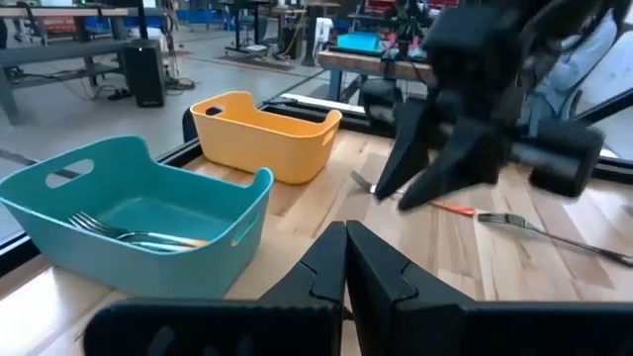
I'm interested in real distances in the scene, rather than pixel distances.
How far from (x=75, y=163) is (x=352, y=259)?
13.63 inches

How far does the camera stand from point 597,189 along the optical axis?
1.674 feet

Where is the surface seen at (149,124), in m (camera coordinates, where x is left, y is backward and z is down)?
(1.507, -2.846, -0.509)

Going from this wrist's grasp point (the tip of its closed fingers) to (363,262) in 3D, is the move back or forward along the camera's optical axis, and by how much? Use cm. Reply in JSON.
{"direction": "back", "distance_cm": 3.3}

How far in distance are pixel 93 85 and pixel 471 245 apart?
4206mm

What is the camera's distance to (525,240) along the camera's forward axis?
377mm

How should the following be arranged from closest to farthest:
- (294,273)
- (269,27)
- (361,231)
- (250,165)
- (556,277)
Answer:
(294,273), (361,231), (556,277), (250,165), (269,27)

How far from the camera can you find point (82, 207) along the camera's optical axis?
32.4cm

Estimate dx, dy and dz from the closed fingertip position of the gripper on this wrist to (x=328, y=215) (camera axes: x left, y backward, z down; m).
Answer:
(-0.002, -0.281, 0.022)

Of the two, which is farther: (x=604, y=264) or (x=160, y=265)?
(x=604, y=264)

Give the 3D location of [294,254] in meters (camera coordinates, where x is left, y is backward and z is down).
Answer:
(0.025, -0.325, 0.075)

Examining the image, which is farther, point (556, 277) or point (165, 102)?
point (165, 102)

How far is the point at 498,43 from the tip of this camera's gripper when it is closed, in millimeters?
172

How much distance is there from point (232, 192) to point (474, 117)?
0.236 metres

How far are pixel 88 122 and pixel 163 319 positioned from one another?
11.277 feet

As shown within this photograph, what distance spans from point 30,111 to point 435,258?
3.815 metres

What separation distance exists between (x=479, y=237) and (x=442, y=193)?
7.52 inches

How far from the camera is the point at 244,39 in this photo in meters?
5.579

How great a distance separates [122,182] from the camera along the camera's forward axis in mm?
356

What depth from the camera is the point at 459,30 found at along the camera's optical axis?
208 millimetres

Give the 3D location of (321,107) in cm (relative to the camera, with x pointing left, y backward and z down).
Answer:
(-0.7, -71.8, -16.5)

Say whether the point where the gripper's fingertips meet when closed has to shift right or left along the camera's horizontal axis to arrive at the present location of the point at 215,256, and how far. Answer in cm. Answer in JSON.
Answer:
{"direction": "left", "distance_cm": 8.4}

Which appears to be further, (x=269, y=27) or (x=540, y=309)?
(x=269, y=27)

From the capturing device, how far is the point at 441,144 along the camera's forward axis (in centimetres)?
26.0

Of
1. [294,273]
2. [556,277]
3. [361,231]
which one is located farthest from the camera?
[556,277]

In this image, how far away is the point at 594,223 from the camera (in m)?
0.422

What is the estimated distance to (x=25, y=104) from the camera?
9.881 feet
